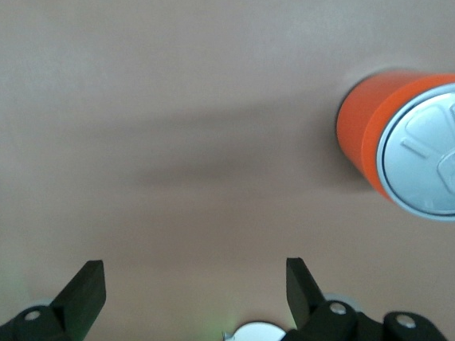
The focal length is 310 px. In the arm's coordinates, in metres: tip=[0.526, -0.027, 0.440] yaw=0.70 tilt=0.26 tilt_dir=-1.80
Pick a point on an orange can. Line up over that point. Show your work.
Orange can: at (402, 121)
Spot straight below the gripper: (256, 120)
Error right in the picture ≈ 0.181 m
Error up in the picture ≈ 0.037 m
Picture right, in the arm's axes = (cos(yaw), sin(yaw)) = (cos(0.70), sin(0.70)) = (0.765, 0.644)
Picture up, in the arm's axes = (-sin(yaw), cos(yaw)) = (-0.644, 0.765)
Move = error right · picture right + error up · picture up = 0.181 · (0.765, 0.644) + 0.037 · (-0.644, 0.765) = (0.115, 0.145) m
Goal = tip + move = (0.526, -0.027) + (0.115, 0.145) = (0.641, 0.118) m
Length of the move = √(0.115² + 0.145²) = 0.185 m
Lined up already (within 0.02 m)? 0.185 ≥ 0.02, so no
